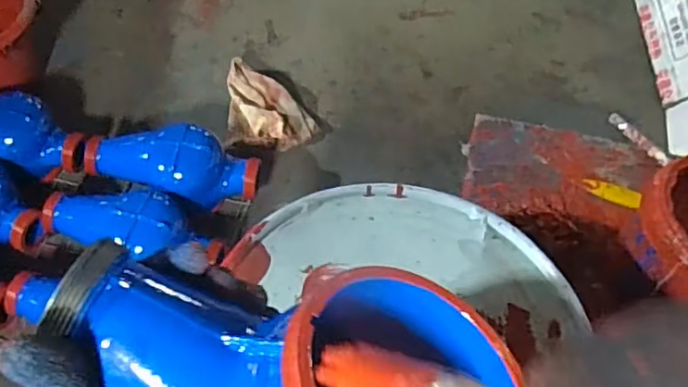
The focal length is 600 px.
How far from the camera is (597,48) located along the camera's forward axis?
1.097m

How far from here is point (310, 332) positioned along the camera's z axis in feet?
0.722

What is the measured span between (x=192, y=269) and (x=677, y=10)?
108.6 cm

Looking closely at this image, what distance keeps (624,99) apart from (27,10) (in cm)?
95.1

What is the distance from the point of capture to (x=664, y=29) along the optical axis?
109.4 centimetres

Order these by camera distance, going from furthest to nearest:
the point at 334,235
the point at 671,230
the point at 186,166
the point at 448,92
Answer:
the point at 448,92 → the point at 186,166 → the point at 671,230 → the point at 334,235

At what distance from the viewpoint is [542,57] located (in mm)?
1091

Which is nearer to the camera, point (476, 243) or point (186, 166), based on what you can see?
point (476, 243)

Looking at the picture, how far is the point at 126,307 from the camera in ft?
0.766

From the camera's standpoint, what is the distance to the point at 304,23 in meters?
1.114

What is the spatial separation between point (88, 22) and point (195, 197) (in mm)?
514

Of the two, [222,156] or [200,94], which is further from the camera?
[200,94]

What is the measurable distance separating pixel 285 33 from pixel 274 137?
259mm

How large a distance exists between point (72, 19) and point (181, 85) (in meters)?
0.295

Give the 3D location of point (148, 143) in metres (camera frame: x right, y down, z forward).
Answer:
(-0.274, -0.071, 0.809)

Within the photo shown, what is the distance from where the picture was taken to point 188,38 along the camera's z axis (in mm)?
1076

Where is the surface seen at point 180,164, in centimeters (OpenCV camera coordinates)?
(-22.5, -4.0, 79.6)

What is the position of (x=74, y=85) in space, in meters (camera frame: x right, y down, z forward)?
(-0.458, -0.183, 0.967)

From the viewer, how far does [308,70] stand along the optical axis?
40.89 inches

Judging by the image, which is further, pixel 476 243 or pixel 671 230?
pixel 671 230

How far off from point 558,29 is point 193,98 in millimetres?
658

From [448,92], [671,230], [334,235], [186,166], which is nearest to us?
[334,235]

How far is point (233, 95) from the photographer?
0.981 meters
